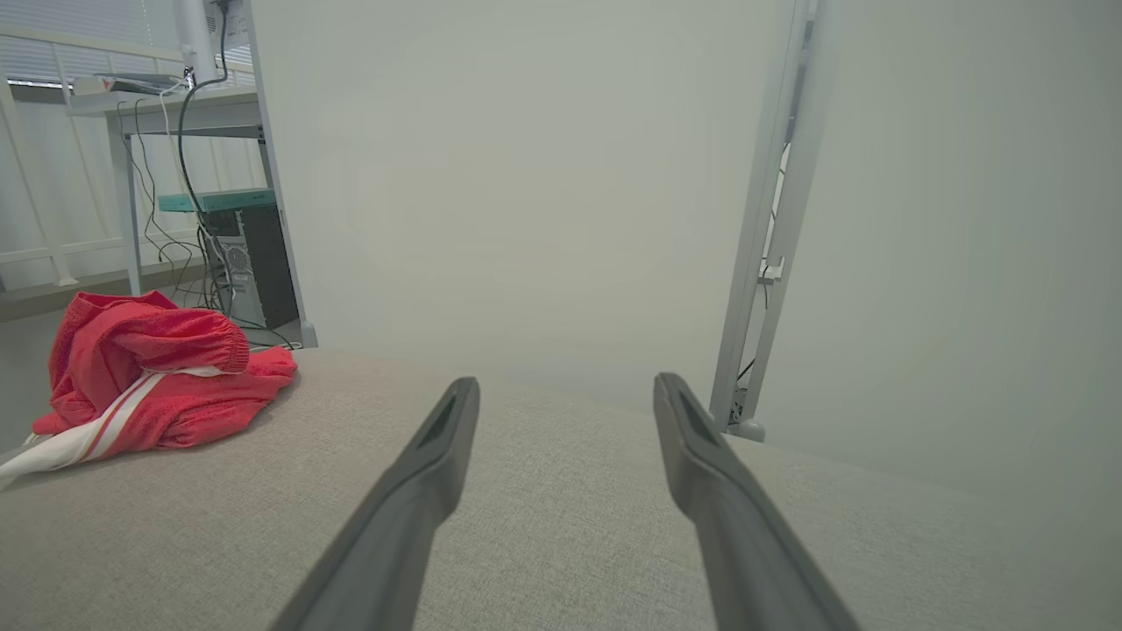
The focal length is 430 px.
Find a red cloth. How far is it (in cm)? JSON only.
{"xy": [126, 336], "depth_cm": 32.4}
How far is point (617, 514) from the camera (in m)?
0.296
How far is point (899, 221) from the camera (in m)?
0.519
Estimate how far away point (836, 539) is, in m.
0.284
